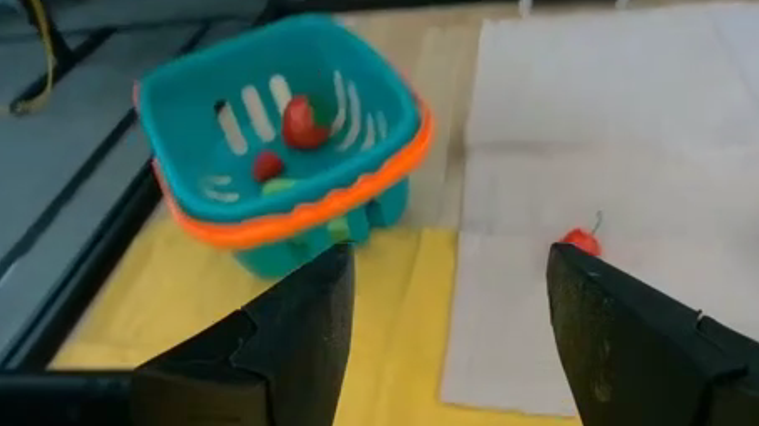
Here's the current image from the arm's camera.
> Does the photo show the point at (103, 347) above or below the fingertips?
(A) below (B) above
(A)
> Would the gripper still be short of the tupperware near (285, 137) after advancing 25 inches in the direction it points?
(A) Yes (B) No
(B)
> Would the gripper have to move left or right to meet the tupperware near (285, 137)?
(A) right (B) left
(B)
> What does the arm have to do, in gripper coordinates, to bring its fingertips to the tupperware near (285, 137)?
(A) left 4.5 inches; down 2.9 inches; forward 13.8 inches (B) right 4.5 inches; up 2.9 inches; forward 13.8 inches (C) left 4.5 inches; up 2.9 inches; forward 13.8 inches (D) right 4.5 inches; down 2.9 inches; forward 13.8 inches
(A)
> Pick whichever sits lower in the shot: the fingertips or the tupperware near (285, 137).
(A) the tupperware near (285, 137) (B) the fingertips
(B)
